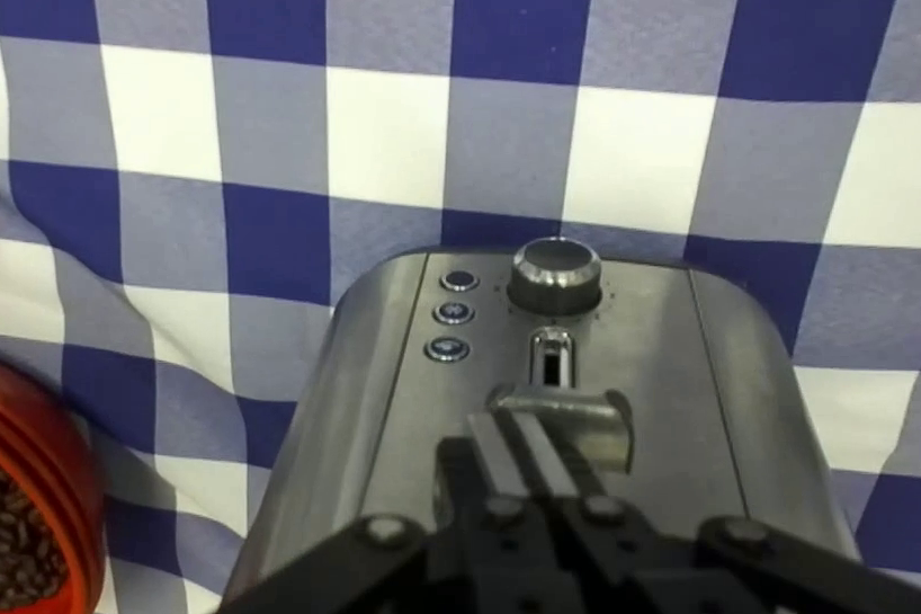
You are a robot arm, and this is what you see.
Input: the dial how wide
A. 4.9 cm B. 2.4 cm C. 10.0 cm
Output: B
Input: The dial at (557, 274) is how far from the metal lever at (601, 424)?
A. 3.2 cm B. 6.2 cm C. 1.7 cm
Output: B
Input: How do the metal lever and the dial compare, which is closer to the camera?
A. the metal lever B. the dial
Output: A
